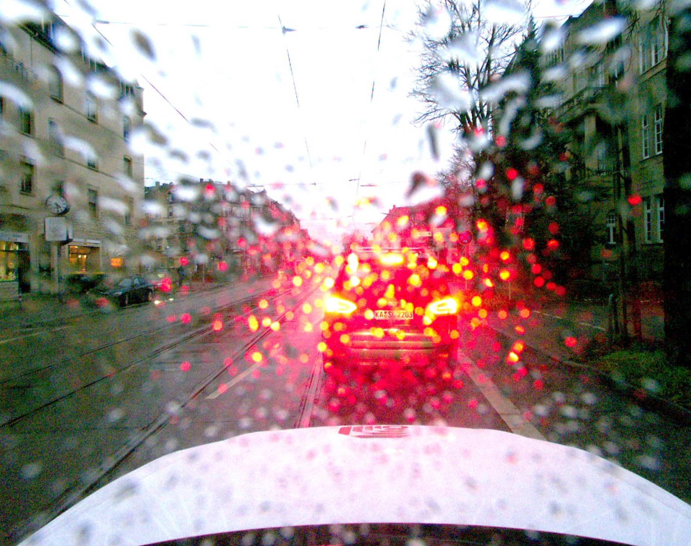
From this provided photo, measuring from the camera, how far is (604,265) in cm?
1871

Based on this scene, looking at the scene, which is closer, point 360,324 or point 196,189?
point 360,324

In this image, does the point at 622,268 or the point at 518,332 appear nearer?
the point at 622,268

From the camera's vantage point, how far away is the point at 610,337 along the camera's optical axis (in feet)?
24.5

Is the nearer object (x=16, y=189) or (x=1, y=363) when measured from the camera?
(x=1, y=363)

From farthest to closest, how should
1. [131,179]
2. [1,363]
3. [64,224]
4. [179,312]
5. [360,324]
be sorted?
[131,179]
[64,224]
[179,312]
[1,363]
[360,324]

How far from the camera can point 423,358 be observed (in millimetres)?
5231

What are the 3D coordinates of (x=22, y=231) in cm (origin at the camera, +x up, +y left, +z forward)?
(228, 1748, 2426)

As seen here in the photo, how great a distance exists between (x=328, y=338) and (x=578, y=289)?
1402 cm

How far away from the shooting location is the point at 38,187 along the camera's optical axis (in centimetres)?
2411

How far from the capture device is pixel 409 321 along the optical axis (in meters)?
5.22

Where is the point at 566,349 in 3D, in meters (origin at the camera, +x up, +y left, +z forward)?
(-1.34, -3.96, 7.42)

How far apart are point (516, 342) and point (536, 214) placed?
11.1m

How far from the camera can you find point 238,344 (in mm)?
8731

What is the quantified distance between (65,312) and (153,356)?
43.4ft

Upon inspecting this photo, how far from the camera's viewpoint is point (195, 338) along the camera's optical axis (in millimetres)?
9836

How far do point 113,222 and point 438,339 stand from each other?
113 ft

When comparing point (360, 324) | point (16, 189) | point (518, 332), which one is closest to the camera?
point (360, 324)

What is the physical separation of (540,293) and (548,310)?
23.3 ft

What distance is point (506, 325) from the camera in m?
10.7

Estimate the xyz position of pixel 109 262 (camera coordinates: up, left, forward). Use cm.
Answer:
(77, 1760, 3319)

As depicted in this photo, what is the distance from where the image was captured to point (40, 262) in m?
26.4

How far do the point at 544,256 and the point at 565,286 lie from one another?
1.35 m
